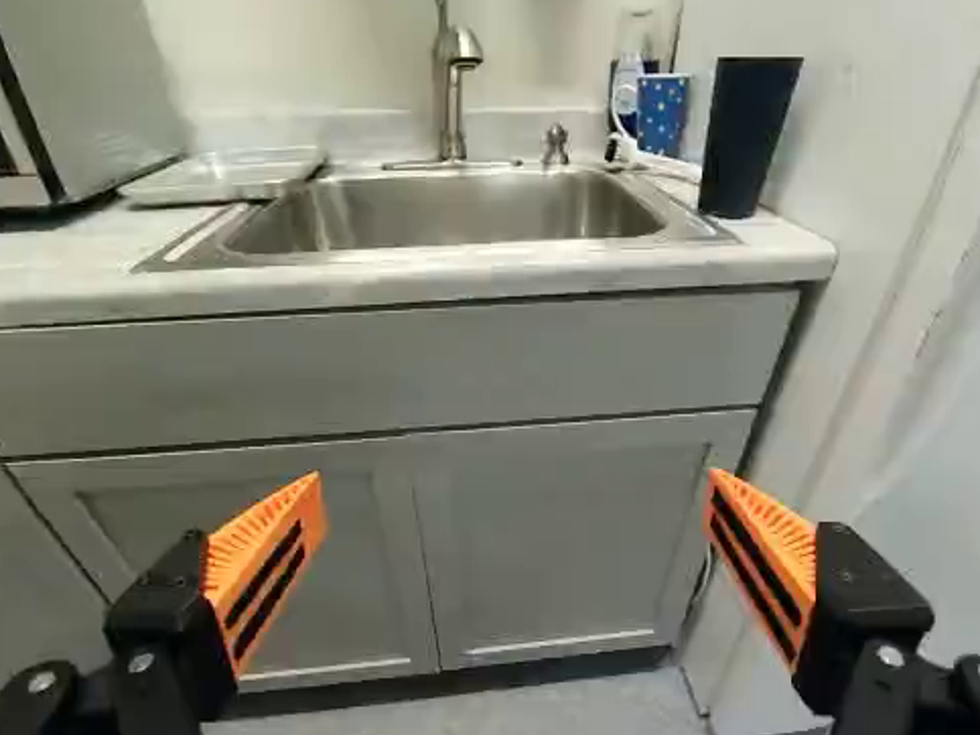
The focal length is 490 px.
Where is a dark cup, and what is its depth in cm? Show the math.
Pixel: (743, 139)
Endpoints: (709, 130), (777, 140)
Size in the image = √((777 - 709)² + (140 - 130)²) = 69 px
True size ≈ 7.6 cm
Distance = focal length × true size / size in the image = 490 × 7.6 / 69 = 54.0 cm
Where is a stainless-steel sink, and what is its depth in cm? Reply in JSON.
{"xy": [433, 216], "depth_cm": 89.5}
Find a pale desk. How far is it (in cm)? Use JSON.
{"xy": [47, 273], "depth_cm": 47.9}
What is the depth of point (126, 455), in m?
0.554
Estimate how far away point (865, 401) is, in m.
0.489
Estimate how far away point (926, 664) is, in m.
0.107
